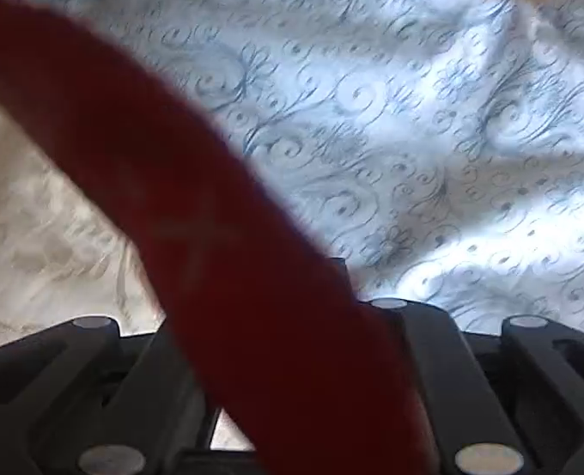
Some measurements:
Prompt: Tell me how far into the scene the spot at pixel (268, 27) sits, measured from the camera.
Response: 254 millimeters

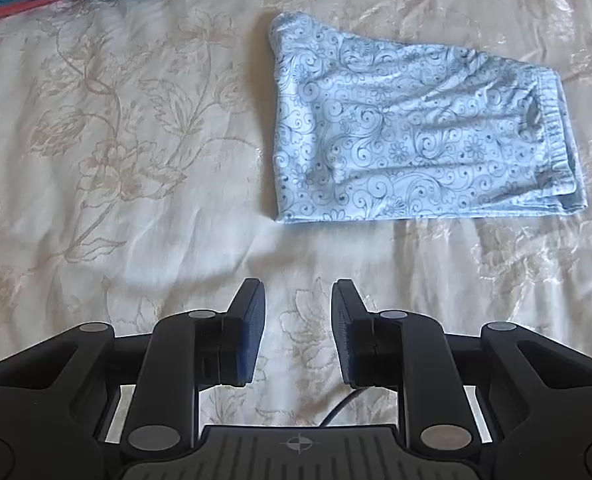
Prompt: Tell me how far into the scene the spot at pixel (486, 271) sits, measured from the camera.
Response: 356 millimeters

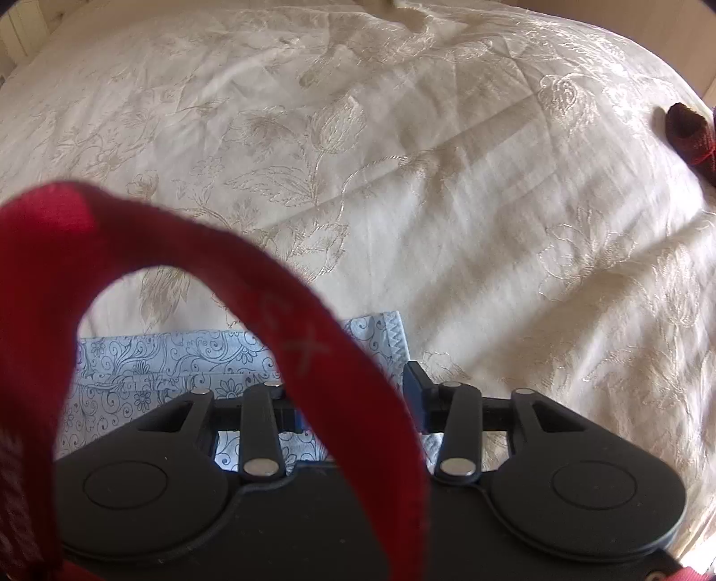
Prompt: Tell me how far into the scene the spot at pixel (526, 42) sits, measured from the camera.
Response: 217 millimeters

